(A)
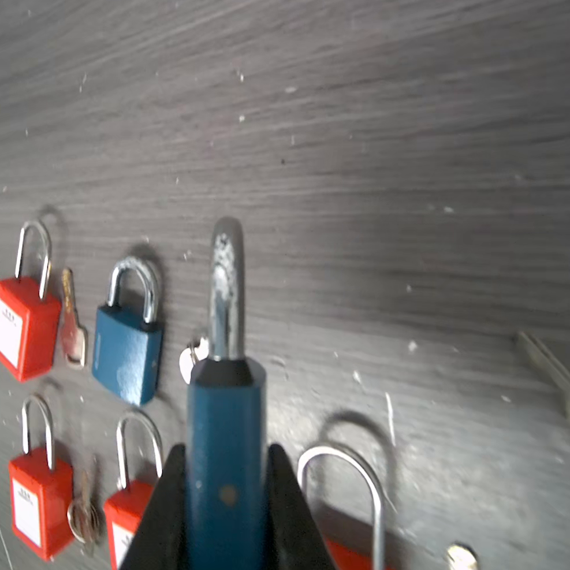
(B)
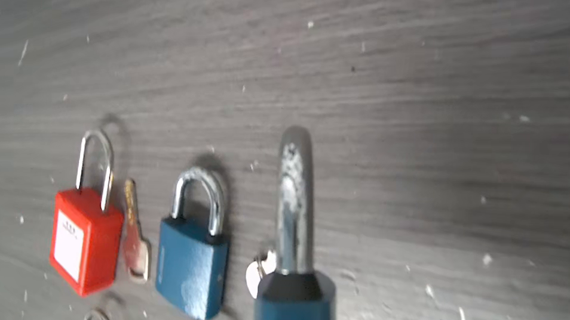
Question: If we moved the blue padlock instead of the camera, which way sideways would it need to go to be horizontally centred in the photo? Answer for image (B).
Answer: Right.

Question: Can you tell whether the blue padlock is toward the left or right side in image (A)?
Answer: Left.

